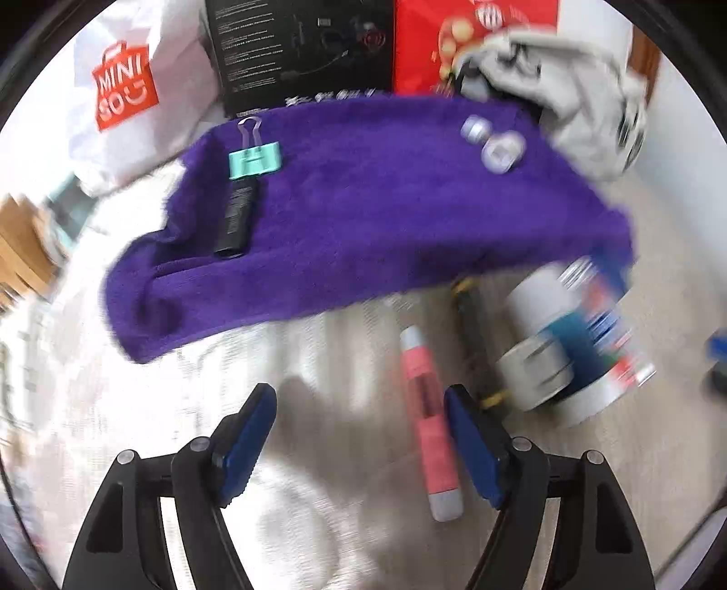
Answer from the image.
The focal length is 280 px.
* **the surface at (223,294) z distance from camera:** 0.124 m.
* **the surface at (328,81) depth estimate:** 0.249 m.
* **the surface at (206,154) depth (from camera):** 0.189 m.
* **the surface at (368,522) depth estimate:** 0.095 m.
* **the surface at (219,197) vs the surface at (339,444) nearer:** The surface at (339,444).
